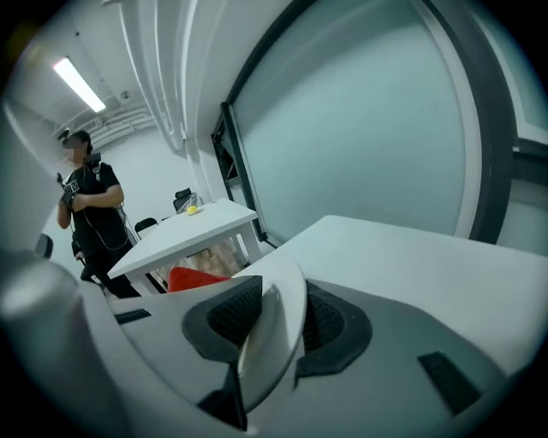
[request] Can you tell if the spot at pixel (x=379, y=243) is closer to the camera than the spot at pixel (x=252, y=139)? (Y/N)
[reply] Y
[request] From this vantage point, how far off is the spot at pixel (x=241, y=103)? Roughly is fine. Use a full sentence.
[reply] In this image, the depth of the spot at pixel (x=241, y=103) is roughly 94 centimetres.
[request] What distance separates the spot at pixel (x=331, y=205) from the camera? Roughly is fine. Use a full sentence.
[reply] The scene depth at the spot at pixel (x=331, y=205) is 64 centimetres.
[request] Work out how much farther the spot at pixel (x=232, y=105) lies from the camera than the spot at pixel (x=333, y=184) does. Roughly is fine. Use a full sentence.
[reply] How much farther the spot at pixel (x=232, y=105) is than the spot at pixel (x=333, y=184) from the camera: 48 centimetres.
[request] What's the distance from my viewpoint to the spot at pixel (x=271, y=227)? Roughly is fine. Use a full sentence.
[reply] Seen from the camera, the spot at pixel (x=271, y=227) lies at a depth of 139 centimetres.
